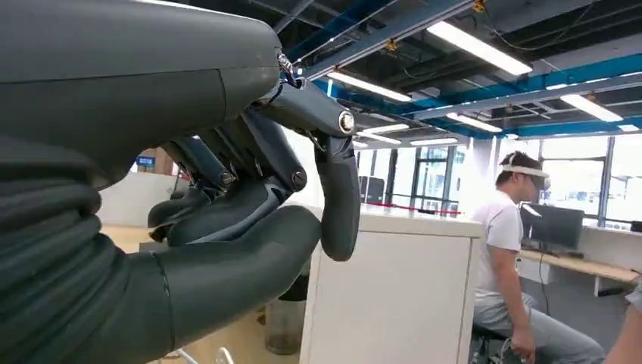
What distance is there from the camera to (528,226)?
2031 millimetres
